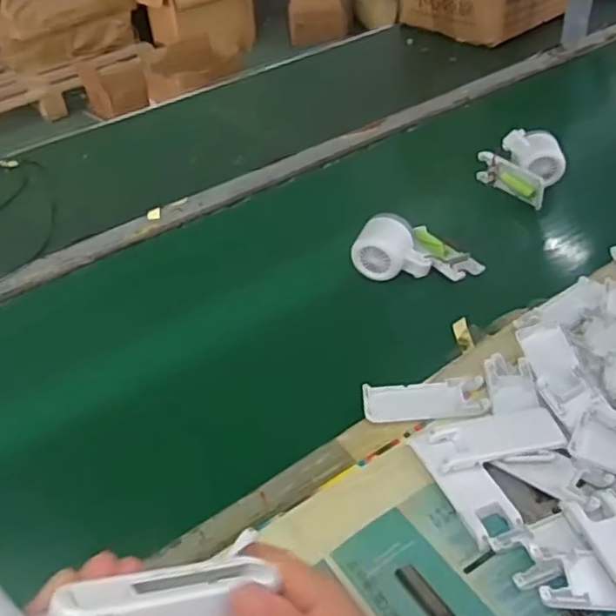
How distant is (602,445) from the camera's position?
0.50 meters

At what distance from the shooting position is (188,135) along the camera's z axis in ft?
3.23

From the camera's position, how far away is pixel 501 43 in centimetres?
115.2

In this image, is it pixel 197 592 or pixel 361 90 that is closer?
pixel 197 592

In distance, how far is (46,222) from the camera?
866 millimetres

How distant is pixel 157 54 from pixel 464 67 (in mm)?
1754

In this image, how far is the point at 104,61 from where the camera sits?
2.60 m

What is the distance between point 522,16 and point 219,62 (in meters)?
1.67

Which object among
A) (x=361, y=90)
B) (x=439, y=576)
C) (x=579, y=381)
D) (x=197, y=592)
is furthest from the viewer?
(x=361, y=90)

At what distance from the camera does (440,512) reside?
1.616 ft

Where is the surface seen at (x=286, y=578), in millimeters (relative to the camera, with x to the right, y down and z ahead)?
(-10, 127, 310)

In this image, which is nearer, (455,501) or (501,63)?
(455,501)

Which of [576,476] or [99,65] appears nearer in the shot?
[576,476]

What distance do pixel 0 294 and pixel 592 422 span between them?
638 millimetres

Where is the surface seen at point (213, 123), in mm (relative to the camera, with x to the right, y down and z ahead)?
(-144, -281, 1004)

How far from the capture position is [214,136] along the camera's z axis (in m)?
0.98

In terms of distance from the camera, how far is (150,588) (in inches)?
10.57

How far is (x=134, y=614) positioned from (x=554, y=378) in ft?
1.35

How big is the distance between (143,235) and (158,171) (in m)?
0.14

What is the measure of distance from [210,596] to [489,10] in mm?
1114

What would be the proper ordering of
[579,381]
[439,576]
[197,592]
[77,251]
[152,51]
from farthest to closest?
[152,51] → [77,251] → [579,381] → [439,576] → [197,592]

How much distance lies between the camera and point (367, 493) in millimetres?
511

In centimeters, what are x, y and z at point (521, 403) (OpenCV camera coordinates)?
(17.7, 7.9, 54.5)
